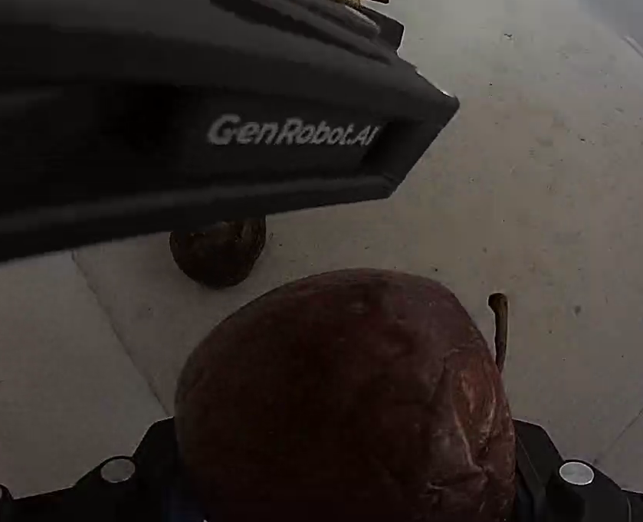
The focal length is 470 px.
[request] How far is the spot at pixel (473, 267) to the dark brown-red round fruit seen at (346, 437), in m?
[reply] Approx. 0.132 m
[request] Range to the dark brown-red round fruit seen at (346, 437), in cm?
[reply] Approx. 6.1 cm
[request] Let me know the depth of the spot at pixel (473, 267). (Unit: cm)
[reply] Approx. 17.8 cm
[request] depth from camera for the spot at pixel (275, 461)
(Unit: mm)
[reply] Approx. 65 mm
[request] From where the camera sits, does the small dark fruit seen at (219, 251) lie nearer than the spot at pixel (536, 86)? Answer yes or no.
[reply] Yes
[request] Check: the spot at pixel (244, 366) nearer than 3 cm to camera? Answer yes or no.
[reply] No
